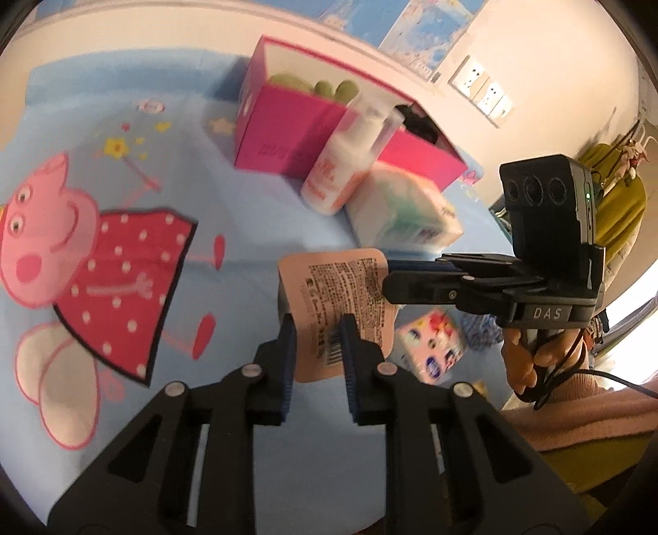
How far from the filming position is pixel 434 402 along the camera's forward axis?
0.207ft

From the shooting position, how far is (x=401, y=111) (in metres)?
0.336

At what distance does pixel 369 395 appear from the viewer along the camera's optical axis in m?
0.070

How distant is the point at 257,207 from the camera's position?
210mm

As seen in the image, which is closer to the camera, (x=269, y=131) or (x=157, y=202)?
(x=157, y=202)

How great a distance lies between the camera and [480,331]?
0.236 meters

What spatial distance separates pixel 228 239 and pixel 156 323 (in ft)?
0.266

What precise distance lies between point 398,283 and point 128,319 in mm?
159

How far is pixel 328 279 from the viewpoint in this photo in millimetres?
132

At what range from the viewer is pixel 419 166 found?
0.884ft

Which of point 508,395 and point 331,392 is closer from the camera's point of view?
point 331,392

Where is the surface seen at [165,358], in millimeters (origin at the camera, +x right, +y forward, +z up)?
(-86, 116, -56)

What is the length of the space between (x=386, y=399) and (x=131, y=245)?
17.3 centimetres

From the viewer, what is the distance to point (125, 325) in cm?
11.2

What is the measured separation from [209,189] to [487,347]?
1.142 feet

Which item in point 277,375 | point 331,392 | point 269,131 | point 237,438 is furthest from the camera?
point 269,131

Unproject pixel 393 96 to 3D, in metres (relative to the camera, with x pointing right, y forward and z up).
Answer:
(0.125, 0.348, 0.271)

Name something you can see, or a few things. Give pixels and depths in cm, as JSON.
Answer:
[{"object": "white-and-orange bottle", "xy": [341, 165], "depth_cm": 19.8}, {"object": "flat peach pouch", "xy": [341, 296], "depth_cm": 13.1}, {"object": "blue Peppa Pig bedsheet", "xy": [123, 173], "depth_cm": 16.2}, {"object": "large tissue pack", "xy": [407, 210], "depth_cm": 21.1}, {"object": "pink box", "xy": [313, 124], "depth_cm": 19.9}, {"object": "small pink tissue packet", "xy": [432, 346], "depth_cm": 17.3}]
